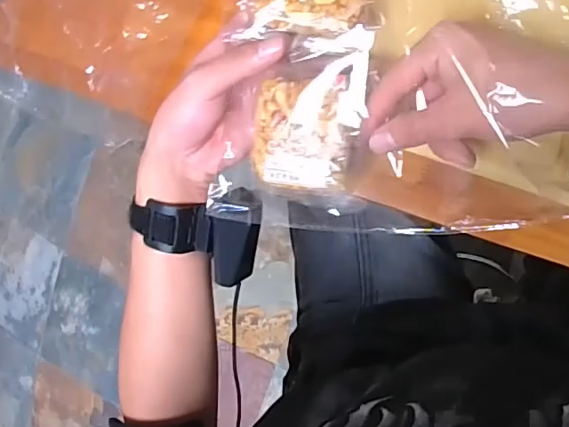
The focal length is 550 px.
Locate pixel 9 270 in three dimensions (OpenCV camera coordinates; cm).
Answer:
(-75.6, 15.4, 134.2)

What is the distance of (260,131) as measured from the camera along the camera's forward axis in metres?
0.355

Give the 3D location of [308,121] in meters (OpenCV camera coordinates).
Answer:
(0.014, -0.056, 0.333)

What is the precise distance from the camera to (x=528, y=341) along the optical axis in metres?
0.443

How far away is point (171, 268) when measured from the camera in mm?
399

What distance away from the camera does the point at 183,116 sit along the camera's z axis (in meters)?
0.349

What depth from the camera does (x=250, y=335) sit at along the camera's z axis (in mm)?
1166

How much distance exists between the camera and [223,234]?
15.38 inches

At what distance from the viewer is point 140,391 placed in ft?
1.382

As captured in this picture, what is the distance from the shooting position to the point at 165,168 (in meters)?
0.376

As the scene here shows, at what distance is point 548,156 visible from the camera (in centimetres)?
32.4

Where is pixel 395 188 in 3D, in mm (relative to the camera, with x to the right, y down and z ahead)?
(75, -17, 365)

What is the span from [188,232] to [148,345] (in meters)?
0.097
